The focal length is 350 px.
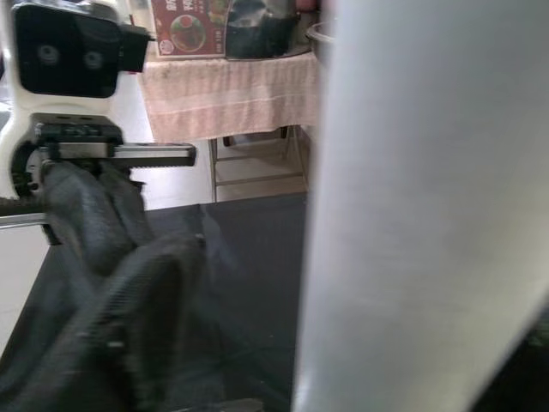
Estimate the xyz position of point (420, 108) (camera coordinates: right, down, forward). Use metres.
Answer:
(0.019, -0.013, 0.046)

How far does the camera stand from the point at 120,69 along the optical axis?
0.551 ft

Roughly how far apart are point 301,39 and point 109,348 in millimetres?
872

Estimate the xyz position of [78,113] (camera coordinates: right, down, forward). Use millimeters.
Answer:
(-97, -44, 172)

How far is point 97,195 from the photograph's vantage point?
0.129 m

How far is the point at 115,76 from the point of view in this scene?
0.168 m

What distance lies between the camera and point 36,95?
0.157 metres

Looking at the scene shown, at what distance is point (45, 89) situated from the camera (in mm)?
157

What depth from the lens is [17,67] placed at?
5.76 inches

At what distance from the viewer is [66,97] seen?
0.165 m

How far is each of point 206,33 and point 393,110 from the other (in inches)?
30.31

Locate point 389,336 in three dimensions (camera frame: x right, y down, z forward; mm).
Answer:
(20, 24, 62)

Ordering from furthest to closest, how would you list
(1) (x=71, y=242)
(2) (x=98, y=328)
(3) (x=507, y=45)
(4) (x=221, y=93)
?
(4) (x=221, y=93)
(1) (x=71, y=242)
(2) (x=98, y=328)
(3) (x=507, y=45)

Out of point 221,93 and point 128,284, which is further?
point 221,93

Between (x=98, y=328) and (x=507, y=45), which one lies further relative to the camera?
(x=98, y=328)

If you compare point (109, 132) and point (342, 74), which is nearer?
point (342, 74)

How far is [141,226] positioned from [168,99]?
26.90 inches

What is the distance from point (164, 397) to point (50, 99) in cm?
15.4

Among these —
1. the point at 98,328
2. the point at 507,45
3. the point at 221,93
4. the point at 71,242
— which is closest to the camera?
the point at 507,45

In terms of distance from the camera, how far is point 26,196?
0.543ft

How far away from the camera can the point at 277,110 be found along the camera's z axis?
0.861 meters
